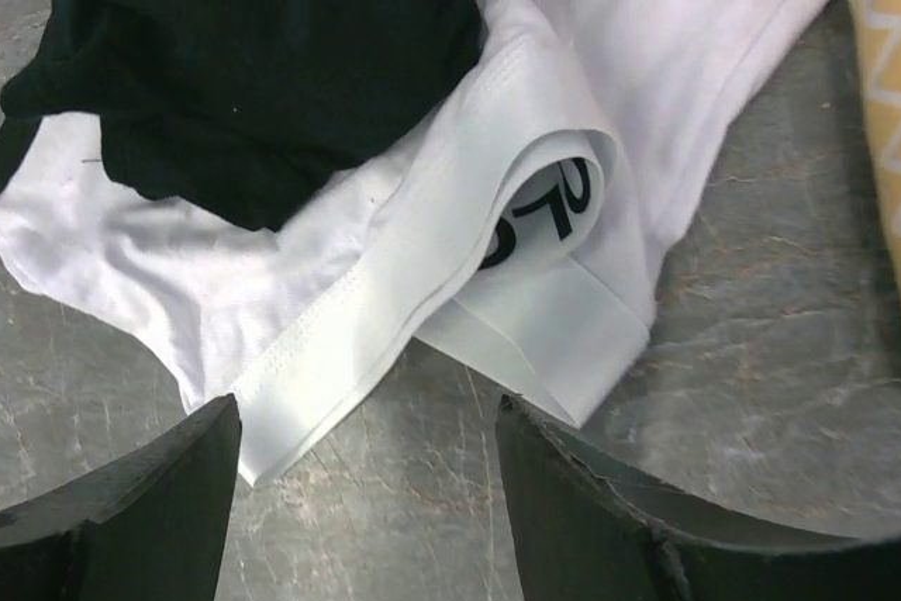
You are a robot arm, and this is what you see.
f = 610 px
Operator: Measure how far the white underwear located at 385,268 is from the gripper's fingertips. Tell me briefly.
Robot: It's 1.8 inches.
